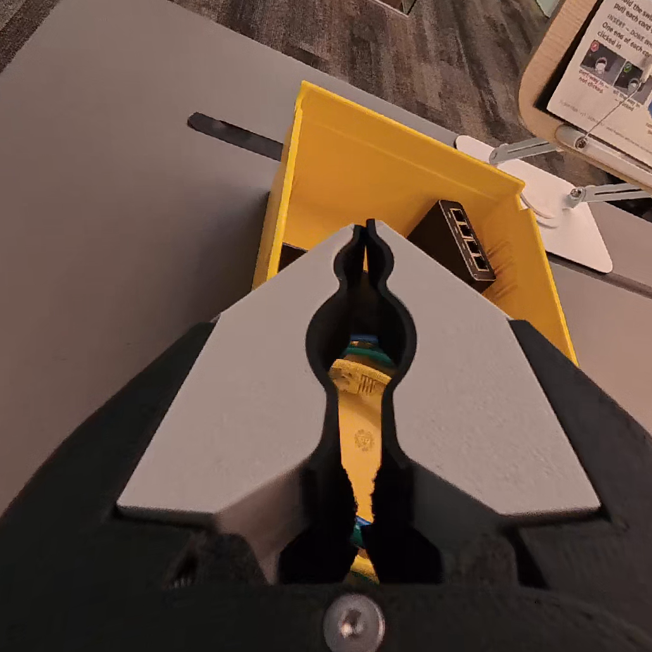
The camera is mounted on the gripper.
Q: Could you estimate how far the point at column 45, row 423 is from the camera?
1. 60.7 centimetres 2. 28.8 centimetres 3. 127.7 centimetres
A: 2.
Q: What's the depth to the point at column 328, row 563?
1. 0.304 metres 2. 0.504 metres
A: 1.
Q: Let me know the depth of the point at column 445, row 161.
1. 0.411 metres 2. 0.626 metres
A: 1.
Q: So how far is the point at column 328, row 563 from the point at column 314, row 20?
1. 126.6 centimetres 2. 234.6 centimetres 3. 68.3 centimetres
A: 2.
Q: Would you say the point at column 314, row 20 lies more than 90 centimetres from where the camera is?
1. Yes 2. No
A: 1.
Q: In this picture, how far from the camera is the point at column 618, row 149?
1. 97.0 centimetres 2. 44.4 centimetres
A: 2.
